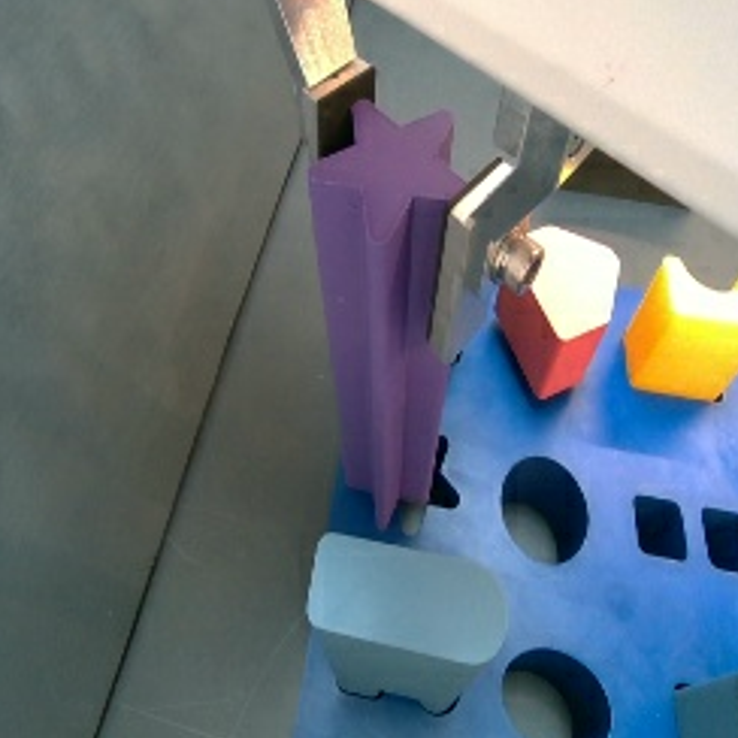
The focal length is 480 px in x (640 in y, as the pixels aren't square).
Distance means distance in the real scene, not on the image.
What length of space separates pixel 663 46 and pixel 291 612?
0.263 metres

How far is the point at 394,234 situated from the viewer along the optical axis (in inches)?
4.34

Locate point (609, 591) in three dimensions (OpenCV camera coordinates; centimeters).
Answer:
(11.3, 7.8, 22.2)

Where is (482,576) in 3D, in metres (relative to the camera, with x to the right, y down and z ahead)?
(0.031, 0.042, 0.129)

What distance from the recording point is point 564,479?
253 millimetres

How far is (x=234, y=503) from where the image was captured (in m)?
0.298

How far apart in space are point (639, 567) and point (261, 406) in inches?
9.15

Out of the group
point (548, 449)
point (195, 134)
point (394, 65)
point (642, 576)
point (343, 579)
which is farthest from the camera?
point (394, 65)

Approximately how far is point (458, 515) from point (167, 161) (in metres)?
0.266

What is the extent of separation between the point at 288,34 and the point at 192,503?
238 millimetres

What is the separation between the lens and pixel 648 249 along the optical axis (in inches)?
14.88

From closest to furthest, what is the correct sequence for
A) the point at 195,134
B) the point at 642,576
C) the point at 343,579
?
the point at 343,579, the point at 642,576, the point at 195,134

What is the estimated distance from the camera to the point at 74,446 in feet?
0.845

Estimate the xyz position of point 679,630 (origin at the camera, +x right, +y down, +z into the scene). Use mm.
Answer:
(140, 89, 214)

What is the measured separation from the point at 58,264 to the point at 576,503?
0.996ft

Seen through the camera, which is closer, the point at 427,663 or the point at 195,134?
the point at 427,663

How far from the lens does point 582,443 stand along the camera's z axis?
0.834ft

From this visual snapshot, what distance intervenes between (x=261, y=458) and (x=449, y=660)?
20.9cm

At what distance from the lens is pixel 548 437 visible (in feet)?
0.839

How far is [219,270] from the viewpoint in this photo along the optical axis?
34.9 centimetres

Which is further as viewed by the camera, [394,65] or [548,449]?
[394,65]

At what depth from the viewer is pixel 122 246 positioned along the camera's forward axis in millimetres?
297

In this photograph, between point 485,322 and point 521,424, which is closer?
point 521,424
